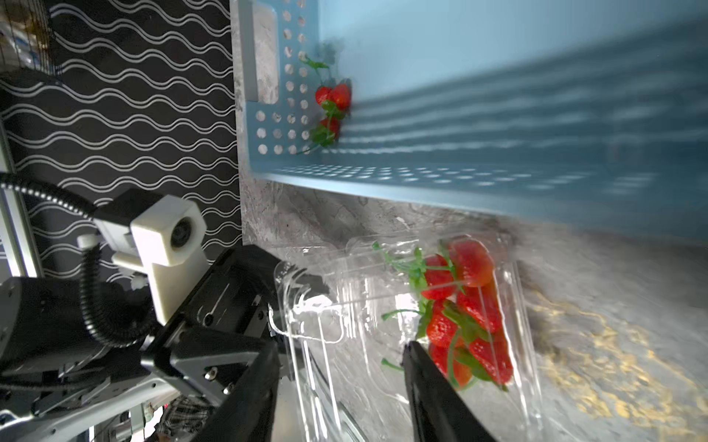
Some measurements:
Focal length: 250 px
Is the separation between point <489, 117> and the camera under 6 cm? No.
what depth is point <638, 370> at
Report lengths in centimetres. That's 10.5 cm.
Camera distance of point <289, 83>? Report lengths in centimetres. 25.5 cm from the camera.
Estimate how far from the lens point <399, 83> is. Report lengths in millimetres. About 187 mm.
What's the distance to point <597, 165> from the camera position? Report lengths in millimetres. It's roughly 107 mm from the lens.
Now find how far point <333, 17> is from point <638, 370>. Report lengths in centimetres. I get 30.8 cm.
